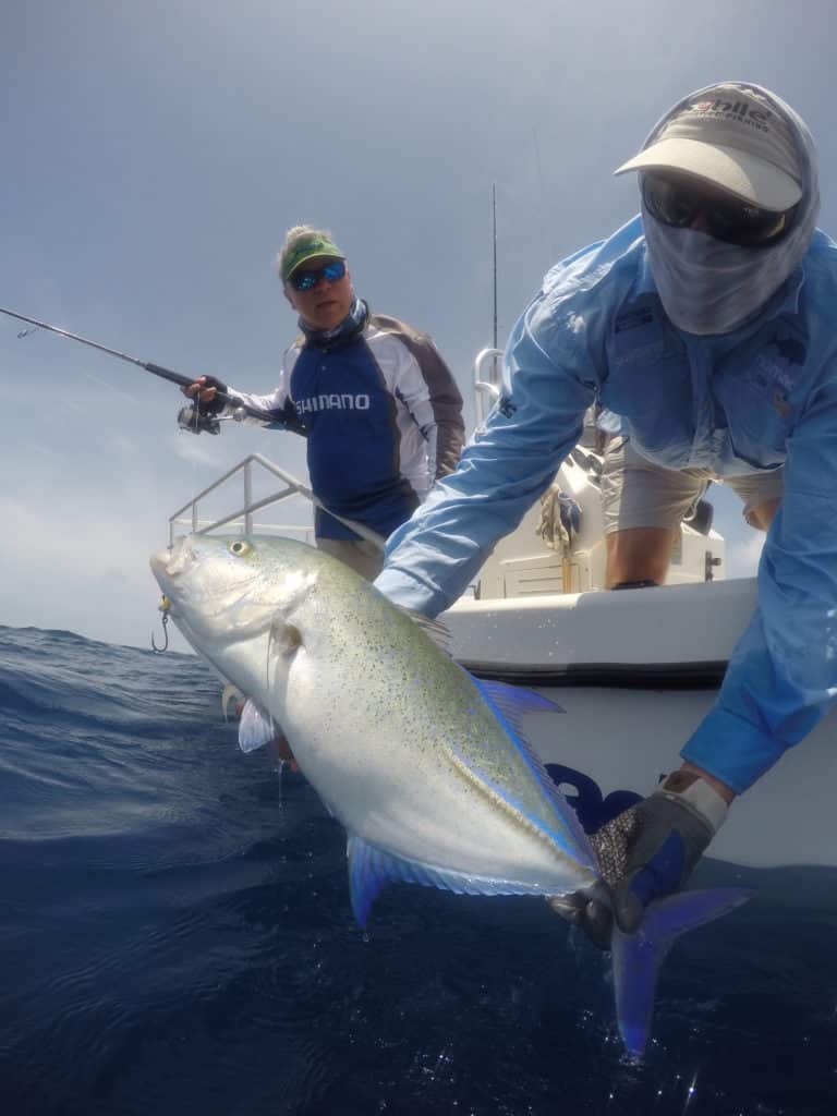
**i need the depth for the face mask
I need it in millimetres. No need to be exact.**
Roughly 885 millimeters from the viewpoint.

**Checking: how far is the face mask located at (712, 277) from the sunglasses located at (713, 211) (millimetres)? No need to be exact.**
That's roughly 69 millimeters.

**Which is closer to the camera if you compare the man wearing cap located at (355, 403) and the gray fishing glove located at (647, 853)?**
It looks like the gray fishing glove is nearer.

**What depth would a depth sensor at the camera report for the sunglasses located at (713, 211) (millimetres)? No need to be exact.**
That's 847 millimeters.

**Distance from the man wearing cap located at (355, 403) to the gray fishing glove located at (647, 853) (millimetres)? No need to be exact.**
roughly 1271 millimeters

